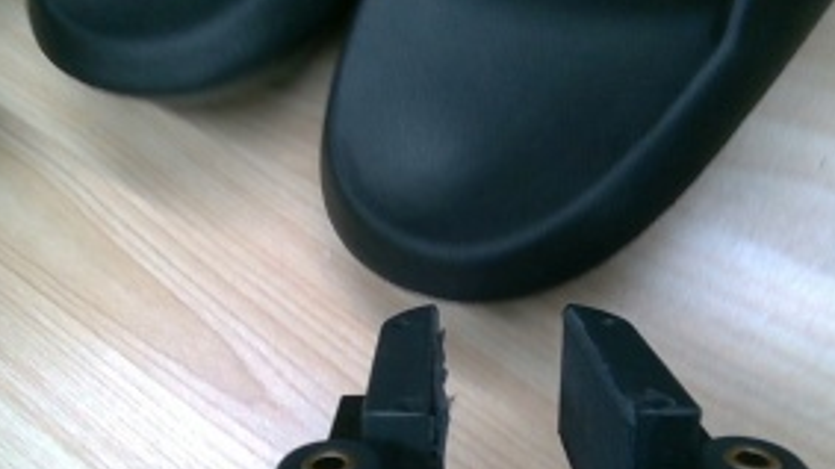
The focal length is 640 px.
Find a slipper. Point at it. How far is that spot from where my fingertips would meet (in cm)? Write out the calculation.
Where the fingertips would meet: pixel (498, 349), depth ≈ 11.2 cm
Slipper: pixel (151, 25), depth ≈ 14.4 cm
Ahead = object depth − fingertip depth = 14.4 − 11.2 = 3.2 cm
Right of the fingertips ≈ -7.6 cm
Down from the fingertips ≈ -7.1 cm
Straight-line distance = √(ahead² + right² + down²) = √(3.2² + (-7.6)² + (-7.1)²) = 10.9 cm
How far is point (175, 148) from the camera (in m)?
0.174
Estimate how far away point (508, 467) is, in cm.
14.4
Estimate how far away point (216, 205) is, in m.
0.168
